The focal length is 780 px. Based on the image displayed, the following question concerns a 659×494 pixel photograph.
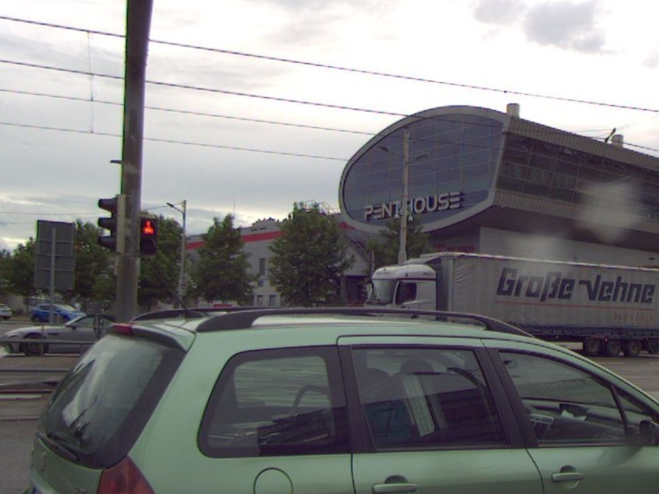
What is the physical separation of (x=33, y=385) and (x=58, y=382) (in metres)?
0.08

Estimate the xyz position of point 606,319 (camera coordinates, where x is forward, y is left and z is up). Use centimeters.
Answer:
(3470, -1274, -316)

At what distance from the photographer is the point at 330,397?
3.44 metres

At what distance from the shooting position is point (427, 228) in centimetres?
6599

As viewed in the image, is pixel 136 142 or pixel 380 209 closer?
pixel 136 142

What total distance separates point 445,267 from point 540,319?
5.32 m

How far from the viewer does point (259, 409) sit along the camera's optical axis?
3.36 meters

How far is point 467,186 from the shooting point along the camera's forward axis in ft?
198

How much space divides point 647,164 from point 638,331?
3728 cm

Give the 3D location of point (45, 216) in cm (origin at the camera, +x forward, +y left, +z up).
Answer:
(4426, 1539, 155)

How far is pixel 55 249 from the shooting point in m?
44.3

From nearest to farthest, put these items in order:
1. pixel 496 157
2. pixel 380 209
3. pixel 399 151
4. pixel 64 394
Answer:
1. pixel 64 394
2. pixel 399 151
3. pixel 496 157
4. pixel 380 209

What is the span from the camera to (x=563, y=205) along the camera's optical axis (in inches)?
2483

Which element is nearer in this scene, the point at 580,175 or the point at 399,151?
the point at 399,151

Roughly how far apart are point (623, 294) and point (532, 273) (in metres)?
5.56

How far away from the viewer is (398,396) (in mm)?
3333

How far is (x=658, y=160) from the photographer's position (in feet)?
225

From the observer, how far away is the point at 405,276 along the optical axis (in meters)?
30.8

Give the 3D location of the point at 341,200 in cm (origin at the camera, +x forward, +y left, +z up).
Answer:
(7405, -121, 416)

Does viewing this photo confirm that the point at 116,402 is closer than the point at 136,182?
Yes

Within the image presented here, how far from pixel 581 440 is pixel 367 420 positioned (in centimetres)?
107

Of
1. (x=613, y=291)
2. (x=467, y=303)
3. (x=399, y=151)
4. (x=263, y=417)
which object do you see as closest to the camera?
(x=263, y=417)

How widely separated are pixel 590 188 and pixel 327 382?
6530cm
